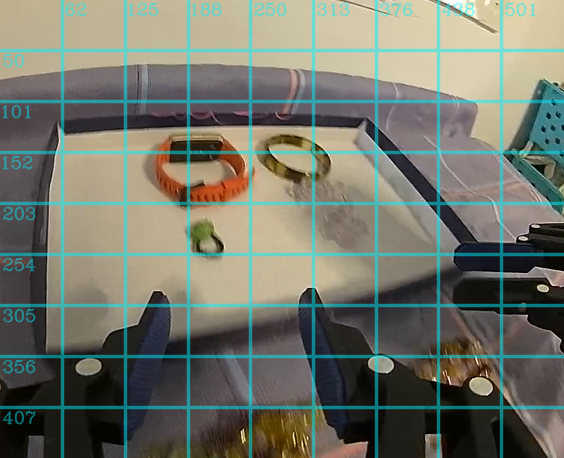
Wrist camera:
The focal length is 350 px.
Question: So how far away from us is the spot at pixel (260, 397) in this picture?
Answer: 16.0 cm

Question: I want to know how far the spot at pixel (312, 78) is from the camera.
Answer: 37.7 cm

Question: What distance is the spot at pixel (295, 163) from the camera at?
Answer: 30.4 cm

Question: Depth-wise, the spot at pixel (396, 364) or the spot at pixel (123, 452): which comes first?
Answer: the spot at pixel (396, 364)

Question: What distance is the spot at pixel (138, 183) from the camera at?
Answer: 23.3 cm

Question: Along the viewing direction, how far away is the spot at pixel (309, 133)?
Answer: 32.8 cm

